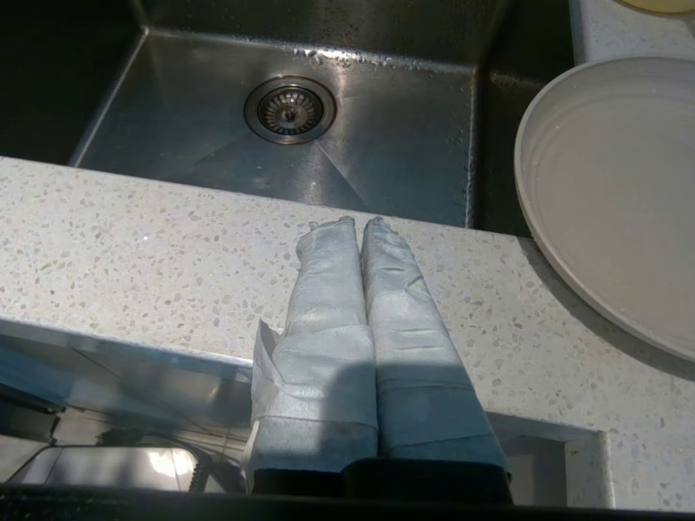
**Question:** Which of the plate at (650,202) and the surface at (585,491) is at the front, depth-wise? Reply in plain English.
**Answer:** It looks like the surface at (585,491) is nearer.

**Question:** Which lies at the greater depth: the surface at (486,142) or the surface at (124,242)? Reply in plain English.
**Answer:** My answer is the surface at (486,142).

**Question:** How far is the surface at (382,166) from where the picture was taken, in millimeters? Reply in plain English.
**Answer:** The depth is 542 millimetres.

